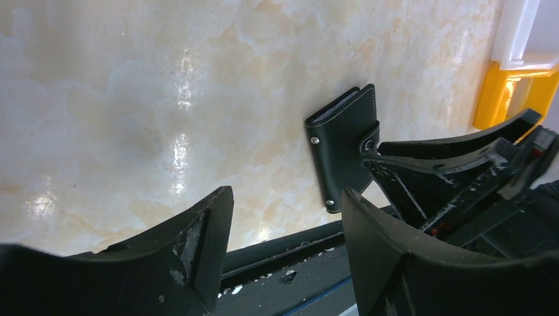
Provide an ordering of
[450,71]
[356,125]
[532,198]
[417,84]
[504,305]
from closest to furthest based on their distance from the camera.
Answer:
[504,305]
[532,198]
[356,125]
[417,84]
[450,71]

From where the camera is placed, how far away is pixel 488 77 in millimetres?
483

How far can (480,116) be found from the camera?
1.658ft

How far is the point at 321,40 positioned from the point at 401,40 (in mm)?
119

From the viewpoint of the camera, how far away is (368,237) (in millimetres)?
98

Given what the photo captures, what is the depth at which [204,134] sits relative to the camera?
0.182 metres

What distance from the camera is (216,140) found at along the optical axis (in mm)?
189

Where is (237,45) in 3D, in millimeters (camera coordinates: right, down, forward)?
(-26, -69, 177)

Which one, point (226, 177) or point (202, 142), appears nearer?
point (202, 142)

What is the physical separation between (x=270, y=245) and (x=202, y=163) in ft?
0.377

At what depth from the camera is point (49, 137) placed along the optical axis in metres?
0.132

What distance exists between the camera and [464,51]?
0.400 meters

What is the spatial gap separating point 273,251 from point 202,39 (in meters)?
0.192

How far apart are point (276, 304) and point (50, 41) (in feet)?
0.904

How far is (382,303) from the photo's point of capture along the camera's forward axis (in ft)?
0.276

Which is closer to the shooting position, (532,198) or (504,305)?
(504,305)

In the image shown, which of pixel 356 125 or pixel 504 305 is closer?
pixel 504 305

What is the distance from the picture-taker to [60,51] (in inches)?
4.93

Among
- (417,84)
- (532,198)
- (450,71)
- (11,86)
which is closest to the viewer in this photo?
(11,86)

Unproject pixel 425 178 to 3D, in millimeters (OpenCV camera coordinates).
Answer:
(106, 15, 207)

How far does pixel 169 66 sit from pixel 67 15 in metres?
0.047

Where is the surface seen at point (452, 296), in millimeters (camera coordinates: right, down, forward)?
(31, 25, 51)

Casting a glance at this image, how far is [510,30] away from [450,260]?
541 millimetres
